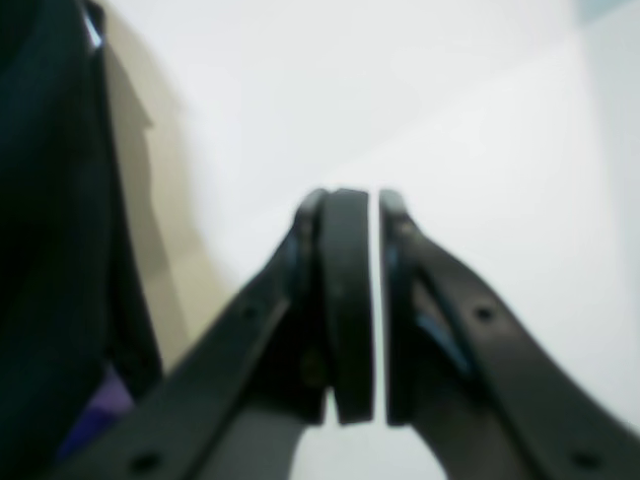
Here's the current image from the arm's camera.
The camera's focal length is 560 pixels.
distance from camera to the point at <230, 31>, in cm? 25.6 centimetres.
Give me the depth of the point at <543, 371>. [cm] 6.8 centimetres.
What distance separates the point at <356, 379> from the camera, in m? 0.096 metres.
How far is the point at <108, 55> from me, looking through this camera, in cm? 25.5 centimetres.
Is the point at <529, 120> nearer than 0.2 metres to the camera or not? Nope.
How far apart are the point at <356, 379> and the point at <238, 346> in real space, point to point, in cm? 2.7 centimetres.
